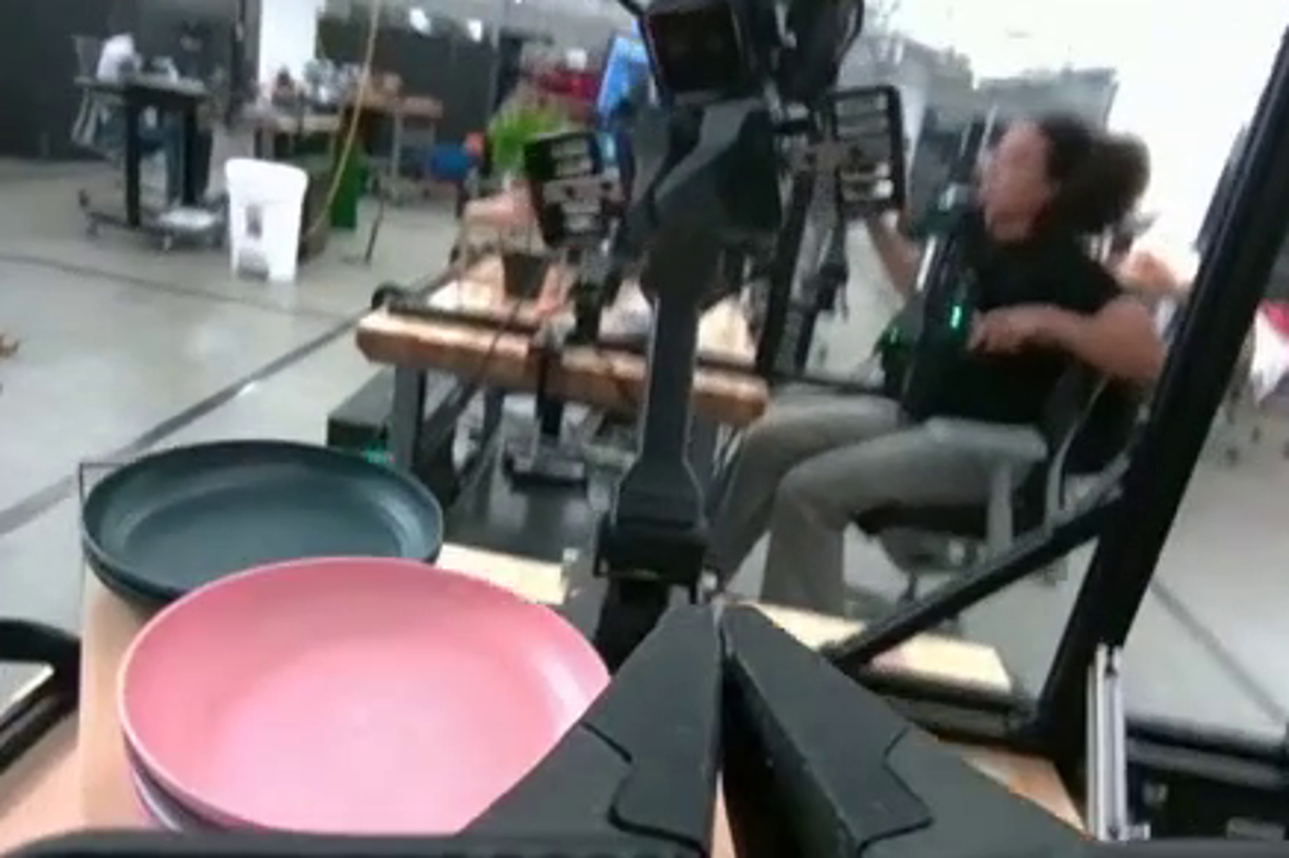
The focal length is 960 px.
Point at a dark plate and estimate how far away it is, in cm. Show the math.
Location: (213, 508)
Edge pixels: (82, 541), (416, 483)
Apparent size = sqrt((416 - 82)**2 + (541 - 483)**2) = 339 px
Actual size ~ 19.7 cm
Depth = focal length * actual size / apparent size = 960 * 19.7 / 339 = 55.8 cm
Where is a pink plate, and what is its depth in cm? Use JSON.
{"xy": [352, 691], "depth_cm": 43.7}
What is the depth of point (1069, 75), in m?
4.355
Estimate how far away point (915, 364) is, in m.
2.061
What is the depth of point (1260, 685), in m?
2.821
